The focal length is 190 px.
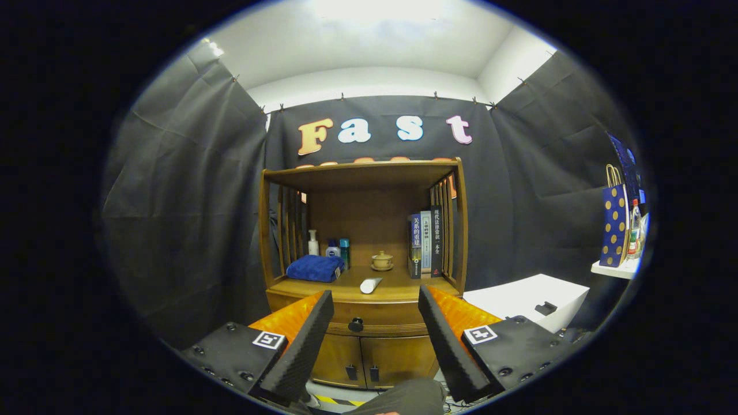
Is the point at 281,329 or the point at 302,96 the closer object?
the point at 281,329

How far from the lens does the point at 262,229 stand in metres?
0.510

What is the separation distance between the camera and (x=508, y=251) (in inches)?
43.88

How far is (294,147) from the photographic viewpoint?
145.6 cm

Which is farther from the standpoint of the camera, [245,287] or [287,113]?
[287,113]

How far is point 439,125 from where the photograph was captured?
1.309 m

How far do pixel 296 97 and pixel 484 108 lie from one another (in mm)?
1881

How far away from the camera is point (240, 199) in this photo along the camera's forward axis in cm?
112.2

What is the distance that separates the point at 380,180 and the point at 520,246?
122.8 cm

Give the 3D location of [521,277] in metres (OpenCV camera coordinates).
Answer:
(1.136, 0.549, 1.035)

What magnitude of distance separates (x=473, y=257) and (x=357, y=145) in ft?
4.211

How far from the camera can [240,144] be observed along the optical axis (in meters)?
1.114

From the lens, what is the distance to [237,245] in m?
1.027

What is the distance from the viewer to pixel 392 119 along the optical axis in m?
1.365

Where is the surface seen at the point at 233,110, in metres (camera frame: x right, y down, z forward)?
(-1.099, -0.947, 0.937)

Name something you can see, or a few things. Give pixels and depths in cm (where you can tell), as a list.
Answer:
- countertop [398,283]: 58.3 cm
- dark round knob [355,325]
- white tube [371,285]: 52.3 cm
- folded blue towel [315,269]: 59.7 cm

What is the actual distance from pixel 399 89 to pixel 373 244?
65.31 inches

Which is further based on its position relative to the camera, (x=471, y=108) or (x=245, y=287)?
(x=471, y=108)
